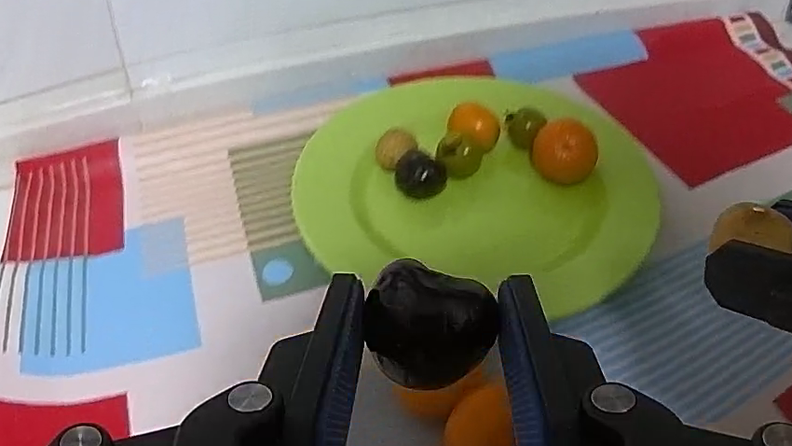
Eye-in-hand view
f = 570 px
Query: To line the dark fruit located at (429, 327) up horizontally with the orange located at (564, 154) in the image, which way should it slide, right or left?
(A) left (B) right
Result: (B)
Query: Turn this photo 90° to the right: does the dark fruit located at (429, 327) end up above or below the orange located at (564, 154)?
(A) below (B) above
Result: (B)
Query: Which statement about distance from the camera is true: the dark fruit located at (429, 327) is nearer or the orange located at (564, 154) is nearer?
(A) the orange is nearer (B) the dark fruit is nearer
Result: (B)
